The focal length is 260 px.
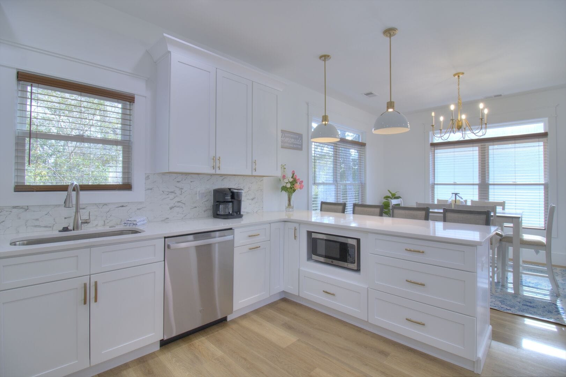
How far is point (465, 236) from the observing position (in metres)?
1.88

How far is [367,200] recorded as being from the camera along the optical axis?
18.5 ft

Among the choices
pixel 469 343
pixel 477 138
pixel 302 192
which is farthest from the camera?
pixel 477 138

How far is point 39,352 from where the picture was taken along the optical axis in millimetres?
1541

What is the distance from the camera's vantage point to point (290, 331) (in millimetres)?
2328

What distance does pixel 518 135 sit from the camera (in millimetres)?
4695

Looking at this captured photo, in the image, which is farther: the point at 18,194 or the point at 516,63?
the point at 516,63

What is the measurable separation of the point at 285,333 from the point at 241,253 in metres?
0.80

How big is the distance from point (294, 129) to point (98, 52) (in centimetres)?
248

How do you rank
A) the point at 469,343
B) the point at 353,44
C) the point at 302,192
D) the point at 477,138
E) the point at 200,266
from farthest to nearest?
the point at 477,138
the point at 302,192
the point at 353,44
the point at 200,266
the point at 469,343

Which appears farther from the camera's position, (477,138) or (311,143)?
(477,138)

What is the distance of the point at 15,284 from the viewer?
1472 mm

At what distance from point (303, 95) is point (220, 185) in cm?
207

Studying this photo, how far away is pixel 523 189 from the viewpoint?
4.68m

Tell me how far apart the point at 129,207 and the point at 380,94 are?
4.12m

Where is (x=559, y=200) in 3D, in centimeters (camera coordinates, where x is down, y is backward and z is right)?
(20, -429, 452)

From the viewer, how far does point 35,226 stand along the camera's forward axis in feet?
6.47

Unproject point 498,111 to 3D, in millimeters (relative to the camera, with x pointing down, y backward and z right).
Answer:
(-1413, -4820, 3954)

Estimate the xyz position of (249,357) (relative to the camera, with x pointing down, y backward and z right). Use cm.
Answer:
(126, -196, -25)

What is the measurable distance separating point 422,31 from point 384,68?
0.84 meters

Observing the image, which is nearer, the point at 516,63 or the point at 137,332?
the point at 137,332

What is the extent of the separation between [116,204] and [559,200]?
6.31 meters

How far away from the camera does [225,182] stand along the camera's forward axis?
3.13m
